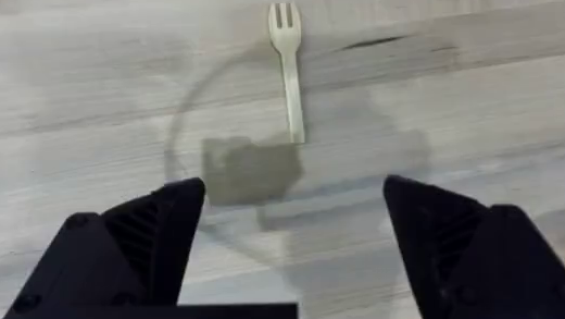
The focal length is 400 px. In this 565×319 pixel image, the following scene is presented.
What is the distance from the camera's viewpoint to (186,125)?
323mm

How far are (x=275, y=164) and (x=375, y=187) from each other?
9.0 centimetres

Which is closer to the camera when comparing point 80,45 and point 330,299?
point 80,45

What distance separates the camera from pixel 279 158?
1.095ft

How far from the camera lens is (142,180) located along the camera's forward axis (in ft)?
1.072

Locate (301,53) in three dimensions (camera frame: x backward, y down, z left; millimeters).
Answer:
(-323, -86, -16)

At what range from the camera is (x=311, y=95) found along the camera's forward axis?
1.078 ft

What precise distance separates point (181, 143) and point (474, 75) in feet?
0.834

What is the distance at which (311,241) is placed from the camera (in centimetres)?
34.7

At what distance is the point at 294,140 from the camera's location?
0.330 m

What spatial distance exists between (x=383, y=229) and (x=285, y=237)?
0.287 feet

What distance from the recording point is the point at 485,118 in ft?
1.131

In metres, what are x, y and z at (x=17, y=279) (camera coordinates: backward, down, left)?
(-0.330, 0.098, 0.217)

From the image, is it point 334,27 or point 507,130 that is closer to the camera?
point 334,27

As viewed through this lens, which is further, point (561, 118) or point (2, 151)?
point (561, 118)

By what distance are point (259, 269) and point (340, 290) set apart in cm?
7.6

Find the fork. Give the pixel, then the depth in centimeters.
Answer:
(288,69), 32.0 centimeters

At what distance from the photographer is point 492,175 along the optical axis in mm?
353
